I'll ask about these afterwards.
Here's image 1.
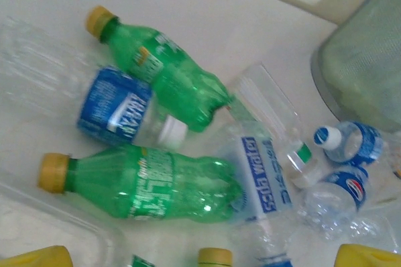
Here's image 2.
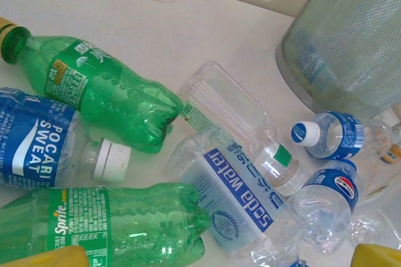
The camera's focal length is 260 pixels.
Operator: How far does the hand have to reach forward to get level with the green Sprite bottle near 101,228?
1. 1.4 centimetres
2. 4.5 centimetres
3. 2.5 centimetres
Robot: 2
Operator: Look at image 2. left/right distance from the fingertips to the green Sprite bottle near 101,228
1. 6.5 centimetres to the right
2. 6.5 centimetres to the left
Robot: 2
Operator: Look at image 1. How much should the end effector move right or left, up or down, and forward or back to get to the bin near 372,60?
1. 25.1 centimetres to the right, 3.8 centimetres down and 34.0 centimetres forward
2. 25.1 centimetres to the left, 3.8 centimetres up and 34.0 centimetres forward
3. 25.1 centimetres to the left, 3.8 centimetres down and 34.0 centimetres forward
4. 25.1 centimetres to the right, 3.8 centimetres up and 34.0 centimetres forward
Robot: 4
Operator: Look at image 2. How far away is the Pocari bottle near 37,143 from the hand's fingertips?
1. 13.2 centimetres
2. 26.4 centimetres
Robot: 1
